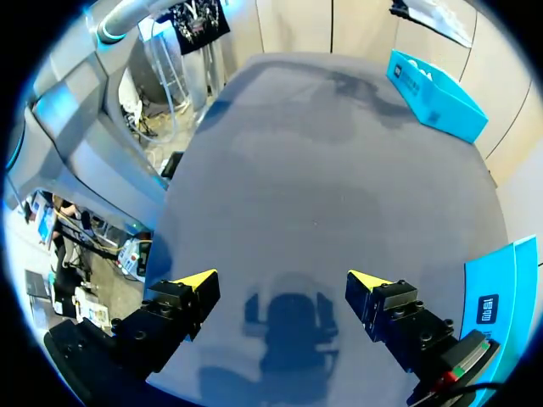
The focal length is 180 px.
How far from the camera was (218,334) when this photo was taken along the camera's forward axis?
8.44 inches

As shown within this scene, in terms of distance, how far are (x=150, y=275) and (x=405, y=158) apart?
23.19 inches

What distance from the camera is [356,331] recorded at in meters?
0.202

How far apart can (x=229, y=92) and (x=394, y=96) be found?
562 mm

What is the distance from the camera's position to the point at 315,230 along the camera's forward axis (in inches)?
10.81

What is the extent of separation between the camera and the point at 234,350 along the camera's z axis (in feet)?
0.664

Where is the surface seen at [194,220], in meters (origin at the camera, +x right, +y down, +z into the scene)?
(-0.161, 0.022, 0.298)

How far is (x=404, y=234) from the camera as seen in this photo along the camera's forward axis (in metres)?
0.256

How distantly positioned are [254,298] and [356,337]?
169 mm

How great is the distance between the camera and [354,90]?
44.5 centimetres

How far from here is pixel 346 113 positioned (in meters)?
0.391

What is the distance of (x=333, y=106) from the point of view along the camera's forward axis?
40.5 centimetres

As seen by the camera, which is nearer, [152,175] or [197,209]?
[197,209]

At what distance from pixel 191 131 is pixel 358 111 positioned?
177.0 centimetres

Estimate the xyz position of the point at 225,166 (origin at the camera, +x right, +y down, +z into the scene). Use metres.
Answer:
(-0.117, -0.086, 0.343)

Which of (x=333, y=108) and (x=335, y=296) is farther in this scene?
(x=333, y=108)

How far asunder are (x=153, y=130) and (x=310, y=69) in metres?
2.302

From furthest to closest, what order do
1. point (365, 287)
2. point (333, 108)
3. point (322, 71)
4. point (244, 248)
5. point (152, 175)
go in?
point (152, 175), point (322, 71), point (333, 108), point (244, 248), point (365, 287)

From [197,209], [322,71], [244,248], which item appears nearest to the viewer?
[244,248]

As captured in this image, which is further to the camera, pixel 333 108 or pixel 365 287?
pixel 333 108

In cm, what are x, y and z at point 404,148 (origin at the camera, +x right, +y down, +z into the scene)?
(28.5, -14.1, 33.3)

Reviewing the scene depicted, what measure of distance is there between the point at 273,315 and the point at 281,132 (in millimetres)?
354

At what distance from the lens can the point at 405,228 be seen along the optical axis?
0.851ft
